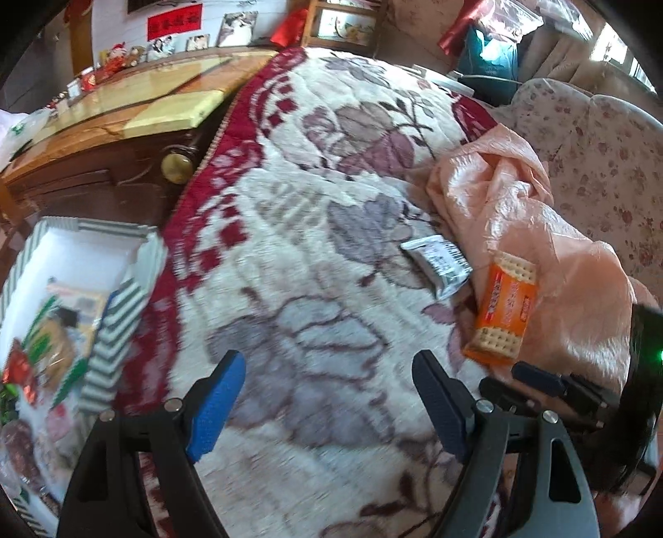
**i need the depth for the striped box at (112, 327)
Answer in metres. Just the number.**
0.122

**what depth is the cracker pack at (503, 308) at
Answer in metres. Just the number.**
0.208

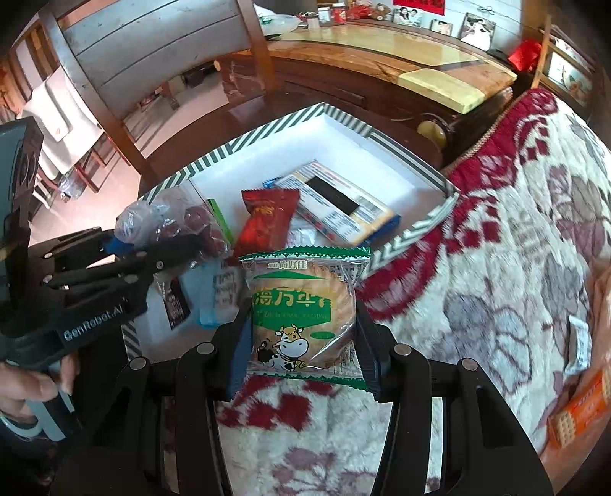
**i need the depth for the bedspread at (497, 267)
Answer in metres. Just the number.**
0.180

**what depth is the surface at (416, 105) at
Answer in metres. Just the number.**
0.418

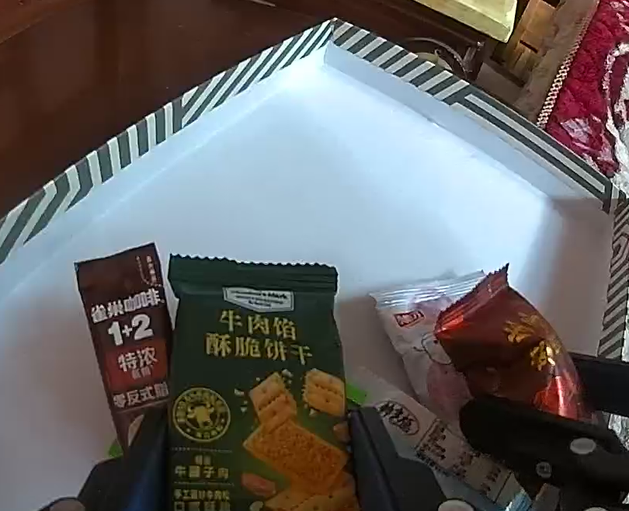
**i need the depth for the shallow white box at (141, 150)
Answer in metres. Just the number.**
0.194

**what depth is the long brown coffee stick sachet at (130, 342) at
Answer in metres. Just the number.**
0.125

